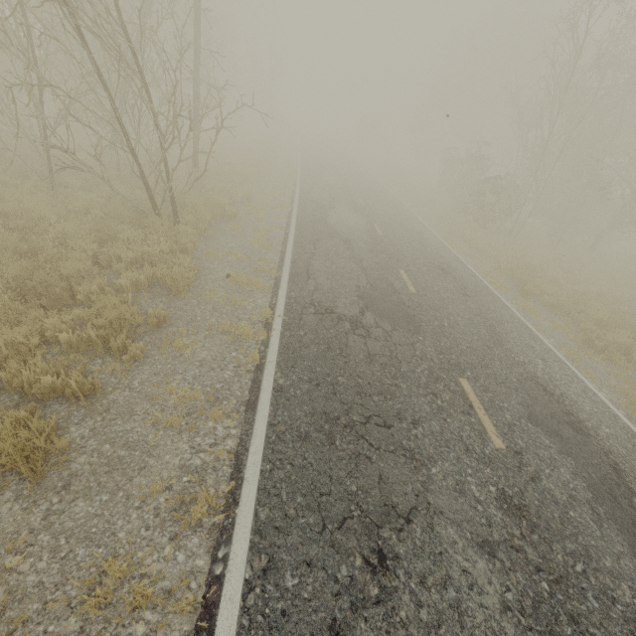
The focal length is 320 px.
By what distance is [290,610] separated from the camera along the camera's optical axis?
279cm

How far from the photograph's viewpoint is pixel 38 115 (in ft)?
20.2

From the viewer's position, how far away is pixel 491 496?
4109 mm

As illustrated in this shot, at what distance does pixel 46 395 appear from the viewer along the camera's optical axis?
13.2 ft

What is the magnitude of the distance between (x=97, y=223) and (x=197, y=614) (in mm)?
8476

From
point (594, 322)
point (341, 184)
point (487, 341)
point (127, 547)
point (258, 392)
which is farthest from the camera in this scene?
point (341, 184)

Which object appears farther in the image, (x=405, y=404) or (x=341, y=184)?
(x=341, y=184)

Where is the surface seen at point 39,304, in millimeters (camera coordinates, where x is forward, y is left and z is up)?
(5633, 4938, 238)

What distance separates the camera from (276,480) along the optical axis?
12.2 feet

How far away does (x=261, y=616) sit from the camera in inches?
107

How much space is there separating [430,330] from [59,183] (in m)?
11.3

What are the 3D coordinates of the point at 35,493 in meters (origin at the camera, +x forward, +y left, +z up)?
(3.22, 2.87, -1.78)

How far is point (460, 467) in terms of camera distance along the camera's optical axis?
4.38 meters

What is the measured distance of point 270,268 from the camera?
27.6ft

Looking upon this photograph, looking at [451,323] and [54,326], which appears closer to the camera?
[54,326]

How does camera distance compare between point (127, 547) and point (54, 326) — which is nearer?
point (127, 547)

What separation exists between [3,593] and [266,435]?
2.58 meters

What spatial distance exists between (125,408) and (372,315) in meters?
5.10

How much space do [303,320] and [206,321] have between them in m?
1.93

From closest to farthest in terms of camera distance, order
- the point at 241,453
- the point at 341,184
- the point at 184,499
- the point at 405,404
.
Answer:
the point at 184,499 → the point at 241,453 → the point at 405,404 → the point at 341,184

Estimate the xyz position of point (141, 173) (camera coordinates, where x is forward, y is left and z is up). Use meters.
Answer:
(7.77, 4.31, 3.53)

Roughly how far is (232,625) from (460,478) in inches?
121
